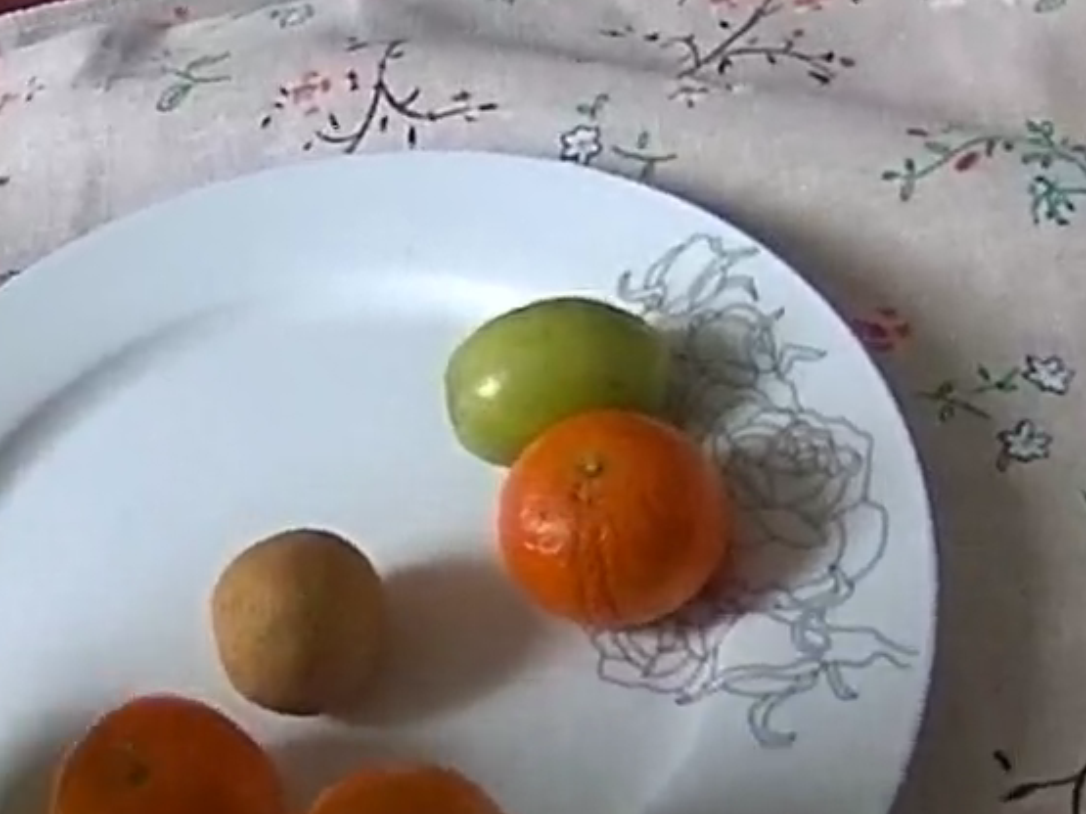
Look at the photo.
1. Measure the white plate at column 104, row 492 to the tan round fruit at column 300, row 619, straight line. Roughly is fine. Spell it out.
Three inches
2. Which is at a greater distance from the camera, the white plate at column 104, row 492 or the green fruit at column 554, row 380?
The white plate
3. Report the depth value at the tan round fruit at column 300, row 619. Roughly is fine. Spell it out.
Eight inches
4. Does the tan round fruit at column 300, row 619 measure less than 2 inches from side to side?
Yes
